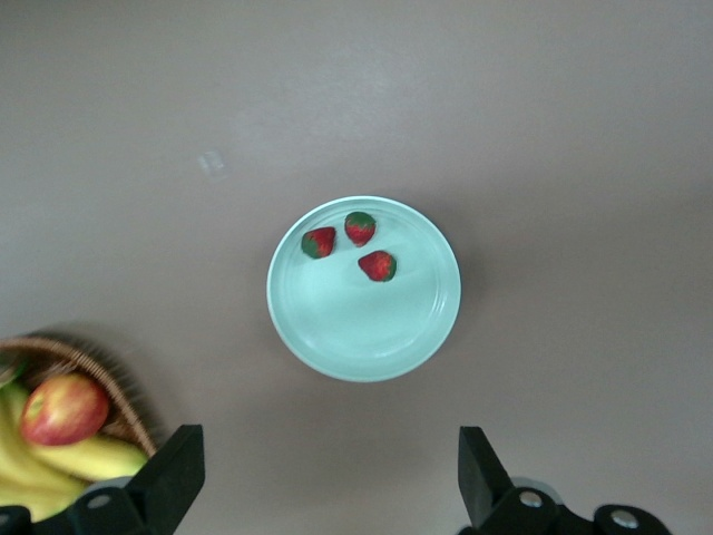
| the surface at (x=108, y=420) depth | 50 cm |
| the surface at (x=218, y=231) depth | 45 cm |
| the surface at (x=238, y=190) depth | 44 cm |
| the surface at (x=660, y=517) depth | 53 cm |
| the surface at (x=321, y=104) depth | 42 cm |
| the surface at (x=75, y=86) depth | 42 cm |
